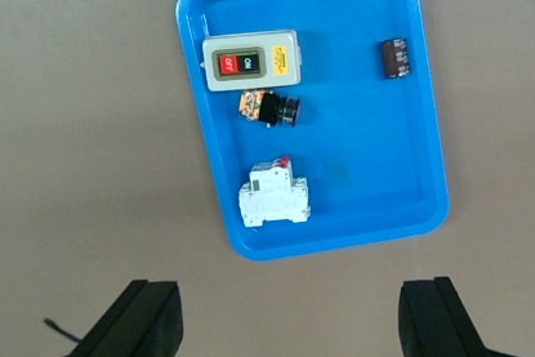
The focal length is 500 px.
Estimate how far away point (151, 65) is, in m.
0.58
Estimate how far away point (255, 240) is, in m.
0.60
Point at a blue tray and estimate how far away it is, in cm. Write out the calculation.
Position in the image: (365, 147)
Opposite edges: (201, 125), (431, 84)
Span in pixels = sqrt((431 - 201)^2 + (125 - 84)^2) = 234 px
Real span: about 26.2 cm
Depth = focal length * real span / span in pixels = 500 * 26.2 / 234 = 56.0 cm
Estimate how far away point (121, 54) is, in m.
0.58
